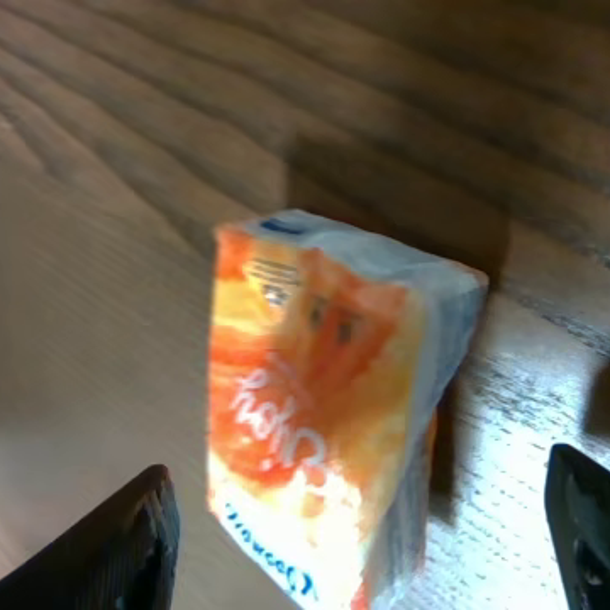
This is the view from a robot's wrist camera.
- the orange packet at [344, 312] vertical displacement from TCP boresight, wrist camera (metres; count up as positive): 0.03
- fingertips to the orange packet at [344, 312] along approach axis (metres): 0.01
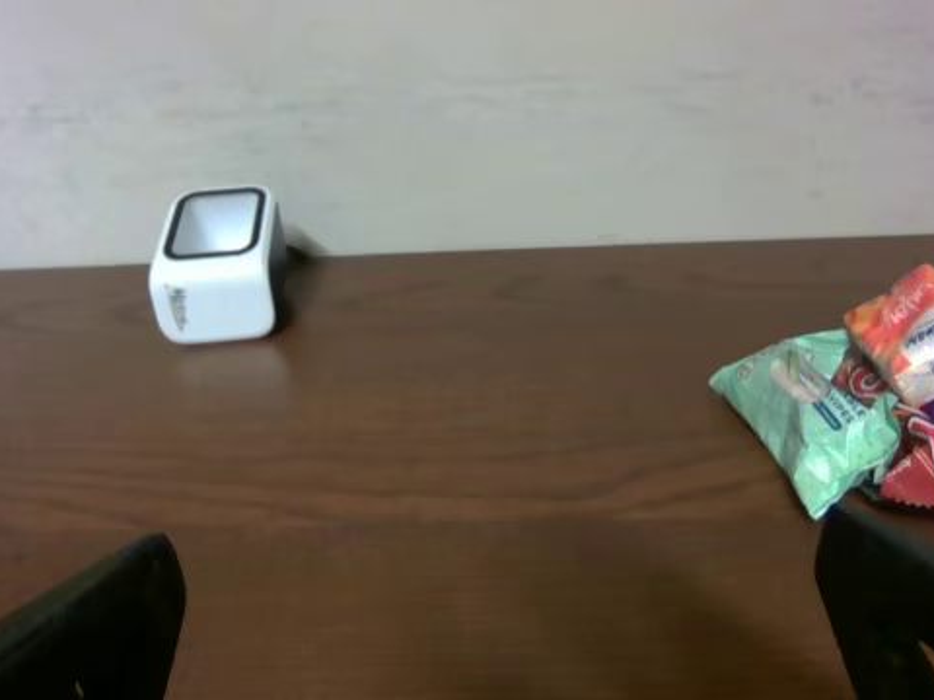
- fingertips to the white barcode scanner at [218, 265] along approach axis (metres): 0.37
